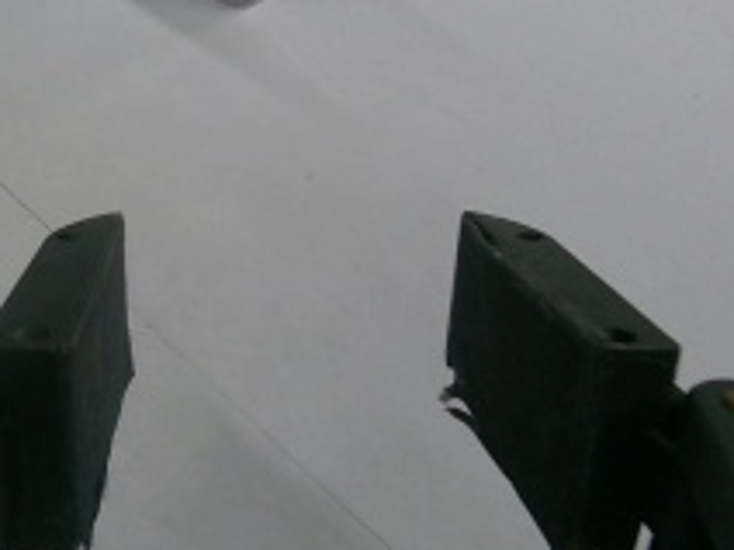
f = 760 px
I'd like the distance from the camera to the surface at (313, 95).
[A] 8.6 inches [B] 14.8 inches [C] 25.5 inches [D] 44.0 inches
A
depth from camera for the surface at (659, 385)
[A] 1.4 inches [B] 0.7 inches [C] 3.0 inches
C
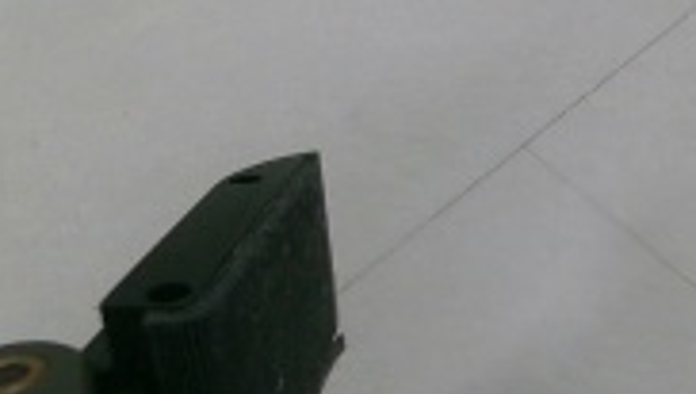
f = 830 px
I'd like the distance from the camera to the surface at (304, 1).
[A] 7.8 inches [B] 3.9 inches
A
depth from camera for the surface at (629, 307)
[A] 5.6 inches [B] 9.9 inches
A
